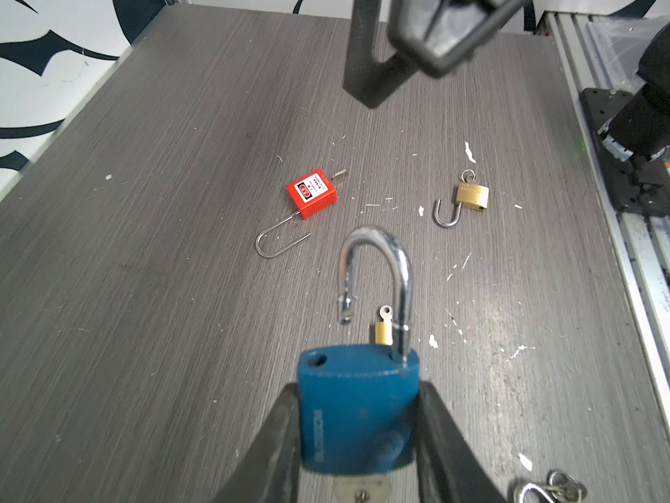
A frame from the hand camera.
**The blue padlock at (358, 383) is the target. Does the red lock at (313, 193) need to go farther from the camera or closer to it to reach it? Answer with one word.**
closer

**From the blue padlock, is the red lock down or up in the frame?**
up

**For grasp planning: is the width of the red lock more than 0.07 meters? Reply YES or NO.**
NO.

